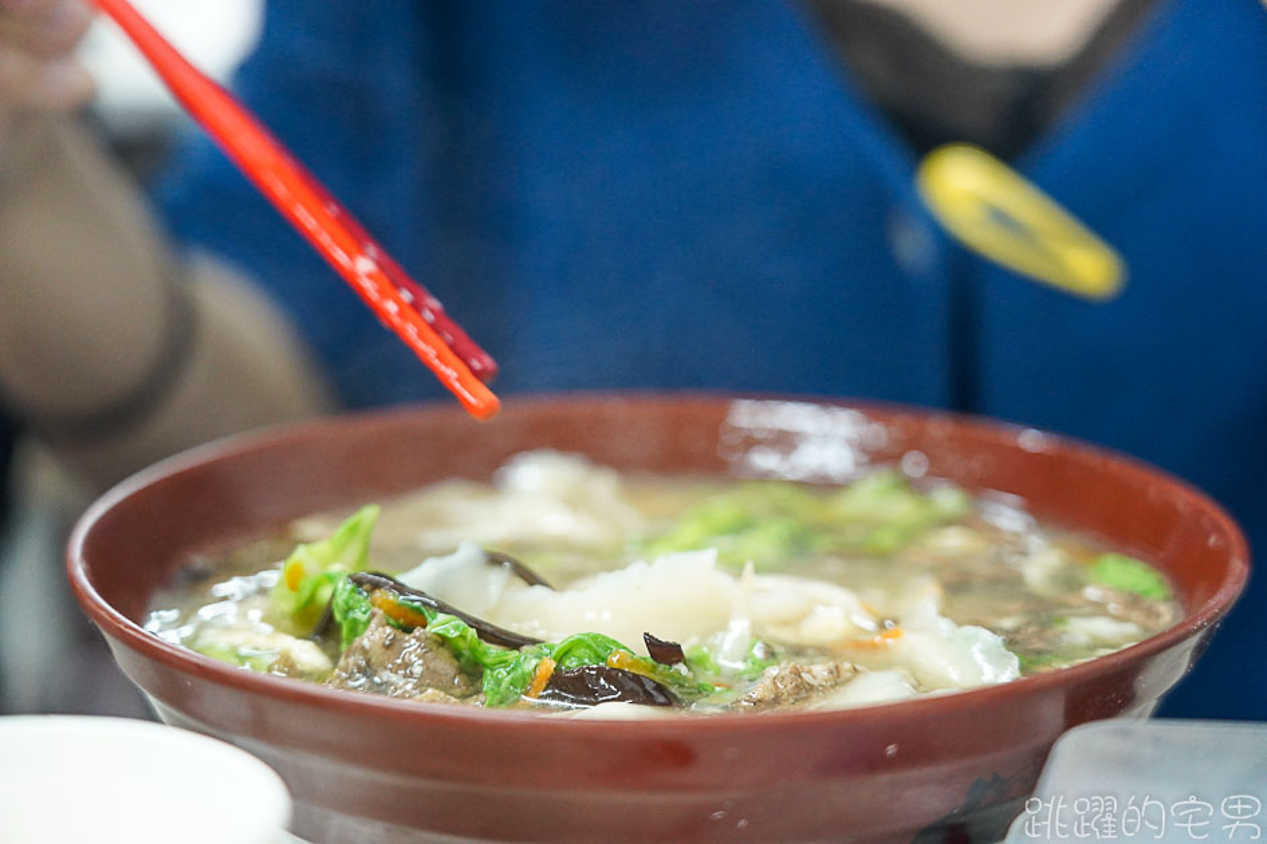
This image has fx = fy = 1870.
Check whether the distance from the camera to the bowl rim @ (677, 720) is below 36 cm.
A: Yes
B: No
Answer: A
Give an estimate of the distance between the dark meat slice @ (400, 665) and the bowl rim @ (677, 720).
A: 14.2 cm
B: 6.7 cm
C: 3.2 cm
D: 1.5 cm
Answer: B
How far is the lettuce leaf @ (322, 568) from where the picture was taken?
A: 20.6 cm
B: 37.1 cm
Answer: B
